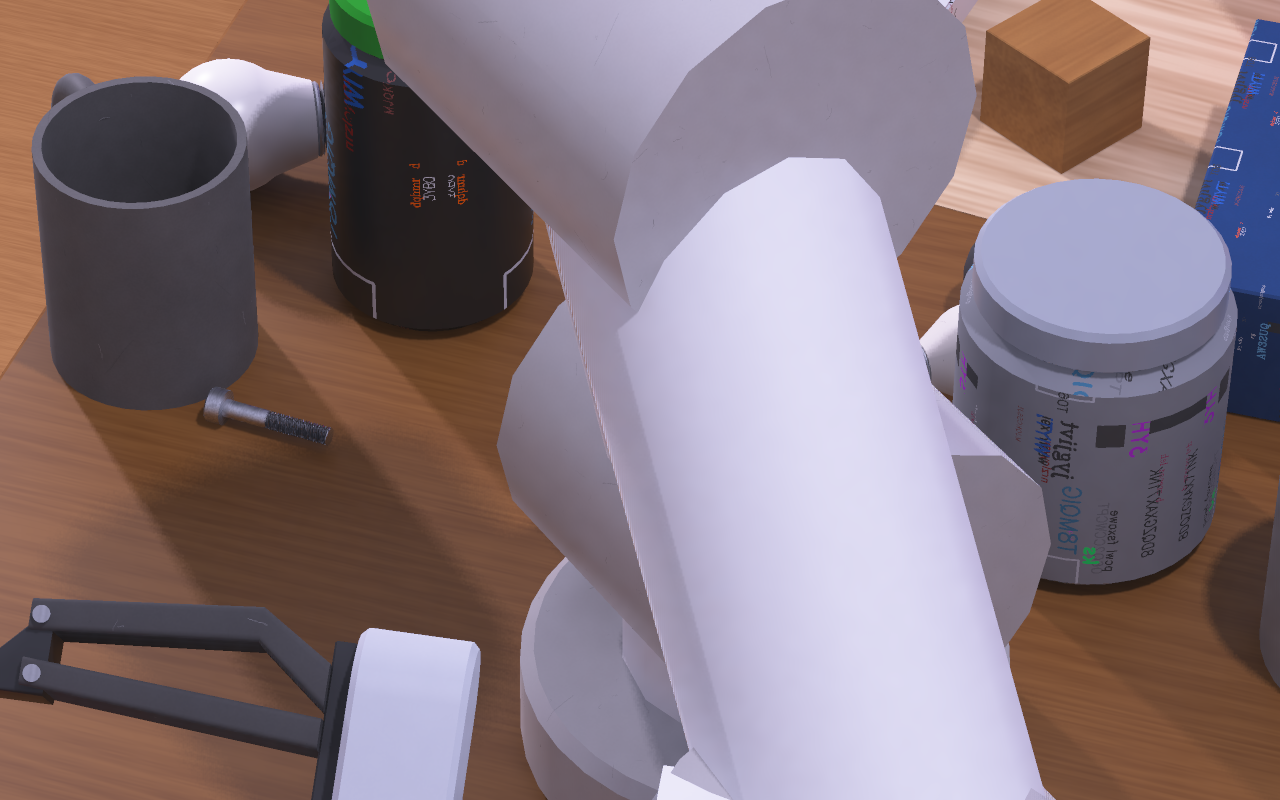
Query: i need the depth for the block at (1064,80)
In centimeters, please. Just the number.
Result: 158
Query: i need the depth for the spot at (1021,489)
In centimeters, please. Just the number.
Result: 131
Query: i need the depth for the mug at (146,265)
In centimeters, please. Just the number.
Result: 147
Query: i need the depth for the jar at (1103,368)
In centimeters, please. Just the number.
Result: 139
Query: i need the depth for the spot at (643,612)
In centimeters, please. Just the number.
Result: 132
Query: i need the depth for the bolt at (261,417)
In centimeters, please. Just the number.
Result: 150
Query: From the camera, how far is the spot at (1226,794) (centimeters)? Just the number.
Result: 139
